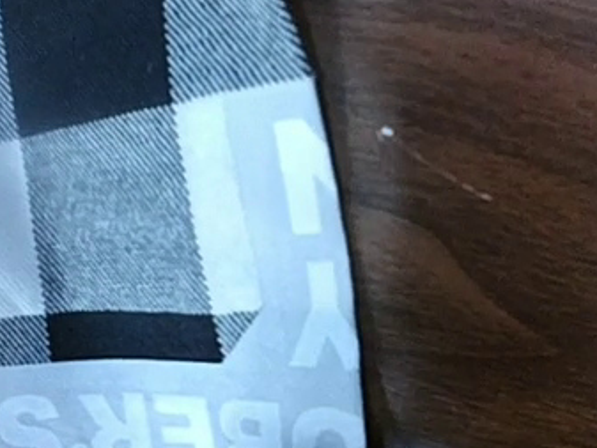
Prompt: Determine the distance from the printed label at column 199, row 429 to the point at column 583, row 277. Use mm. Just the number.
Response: 69

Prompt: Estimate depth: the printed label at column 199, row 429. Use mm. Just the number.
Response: 101

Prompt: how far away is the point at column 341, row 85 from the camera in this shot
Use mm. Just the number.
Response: 86

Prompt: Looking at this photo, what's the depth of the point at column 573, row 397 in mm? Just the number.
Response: 82

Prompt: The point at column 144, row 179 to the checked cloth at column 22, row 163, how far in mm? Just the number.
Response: 26

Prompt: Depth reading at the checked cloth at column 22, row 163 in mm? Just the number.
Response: 101

